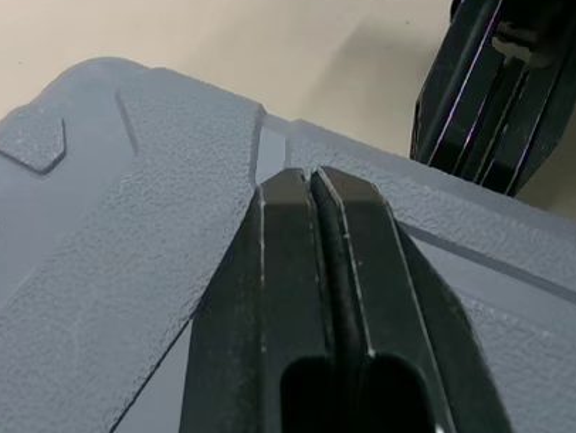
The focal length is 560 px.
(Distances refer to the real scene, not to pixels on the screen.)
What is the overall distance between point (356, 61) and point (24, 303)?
0.160 m

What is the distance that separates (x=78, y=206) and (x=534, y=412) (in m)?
0.082

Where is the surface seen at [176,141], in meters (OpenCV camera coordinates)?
(-0.022, -0.014, 0.107)

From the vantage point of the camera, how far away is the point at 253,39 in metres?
0.228

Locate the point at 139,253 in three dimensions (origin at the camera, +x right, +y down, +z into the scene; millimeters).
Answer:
(-25, 6, 95)

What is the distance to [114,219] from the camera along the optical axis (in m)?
0.099

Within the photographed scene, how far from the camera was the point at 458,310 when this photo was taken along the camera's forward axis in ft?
0.213

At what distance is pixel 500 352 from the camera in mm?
87

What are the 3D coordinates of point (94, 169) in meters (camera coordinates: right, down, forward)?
(-0.037, -0.009, 0.105)

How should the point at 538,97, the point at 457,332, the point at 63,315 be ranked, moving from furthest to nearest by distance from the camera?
the point at 538,97
the point at 63,315
the point at 457,332

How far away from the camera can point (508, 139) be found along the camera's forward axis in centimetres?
13.2

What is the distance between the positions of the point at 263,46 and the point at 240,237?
0.168 metres

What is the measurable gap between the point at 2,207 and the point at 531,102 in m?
0.120

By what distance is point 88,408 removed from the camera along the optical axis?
0.078 m

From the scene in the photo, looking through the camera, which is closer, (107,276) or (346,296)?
(346,296)

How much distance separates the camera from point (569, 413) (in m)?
0.081

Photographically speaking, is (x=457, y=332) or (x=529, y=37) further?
(x=529, y=37)

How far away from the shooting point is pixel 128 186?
10.3 centimetres

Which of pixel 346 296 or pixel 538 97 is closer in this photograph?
pixel 346 296

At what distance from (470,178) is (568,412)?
0.065 meters

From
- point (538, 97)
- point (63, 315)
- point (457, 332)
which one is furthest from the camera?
point (538, 97)

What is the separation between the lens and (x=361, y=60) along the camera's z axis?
21.4 centimetres
